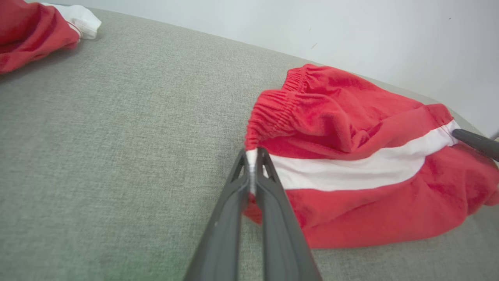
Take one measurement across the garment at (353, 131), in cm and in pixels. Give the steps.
Real span ≈ 19.1 cm
Edges: (309, 64), (424, 238)
Span in the image = √((424 − 309)² + (238 − 64)²) = 209 px
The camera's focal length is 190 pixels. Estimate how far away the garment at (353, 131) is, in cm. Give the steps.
Depth = focal length × real span ÷ span in the image = 190 × 19.1 ÷ 209 = 17.4 cm
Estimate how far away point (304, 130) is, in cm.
14.5
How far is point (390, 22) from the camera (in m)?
0.509
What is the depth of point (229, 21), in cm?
47.8
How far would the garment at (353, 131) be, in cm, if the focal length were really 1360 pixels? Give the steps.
Depth = focal length × real span ÷ span in the image = 1360 × 19.1 ÷ 209 = 124.3 cm
